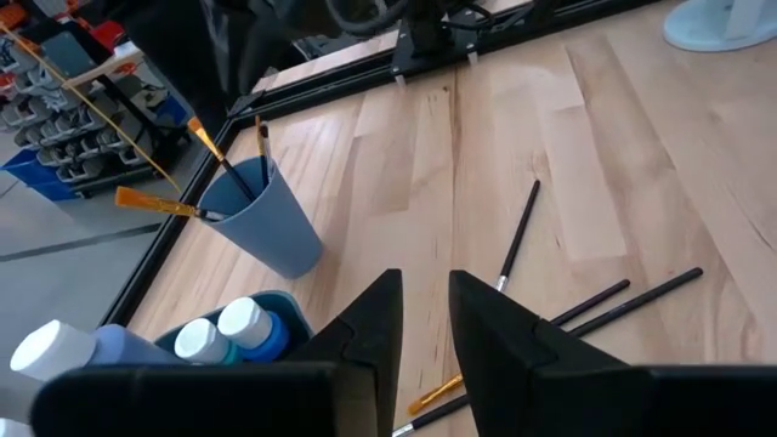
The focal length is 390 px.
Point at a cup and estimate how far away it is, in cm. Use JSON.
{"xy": [268, 226], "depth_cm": 34.1}
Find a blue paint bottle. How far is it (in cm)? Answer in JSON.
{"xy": [251, 327], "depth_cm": 24.1}
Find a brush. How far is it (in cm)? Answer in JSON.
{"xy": [227, 168], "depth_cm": 36.9}
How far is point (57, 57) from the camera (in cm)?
208.6
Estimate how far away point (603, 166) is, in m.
0.343
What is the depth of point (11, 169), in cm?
304.7
